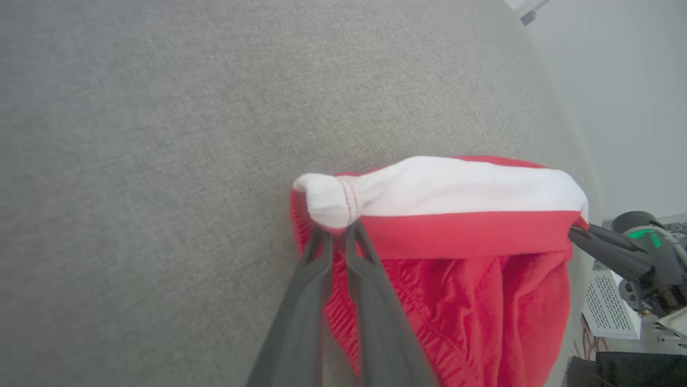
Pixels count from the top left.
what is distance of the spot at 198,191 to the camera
~10.7 centimetres
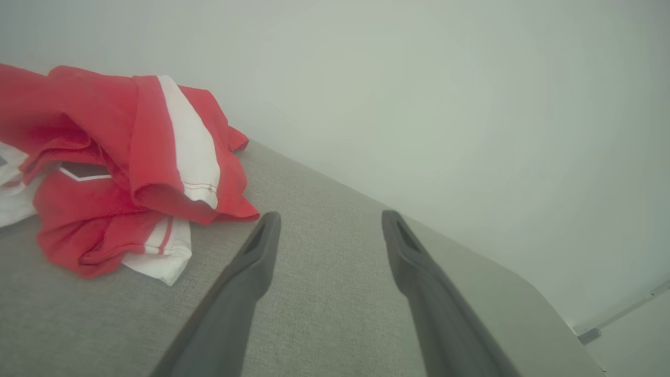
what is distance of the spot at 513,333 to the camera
~42.1 centimetres
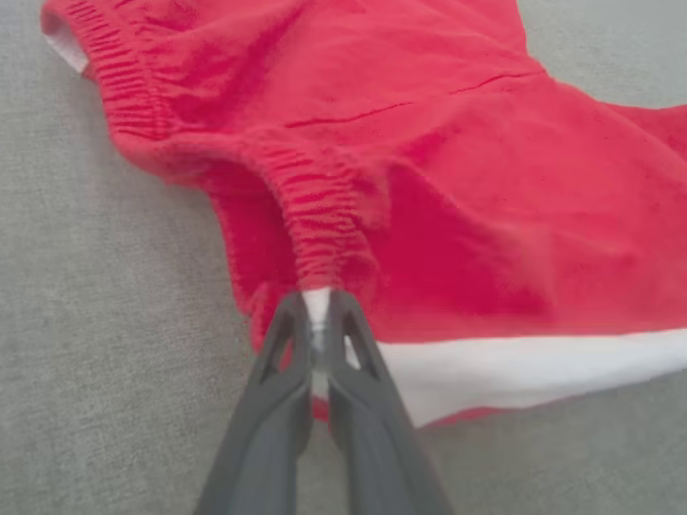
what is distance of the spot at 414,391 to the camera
~13.7 centimetres
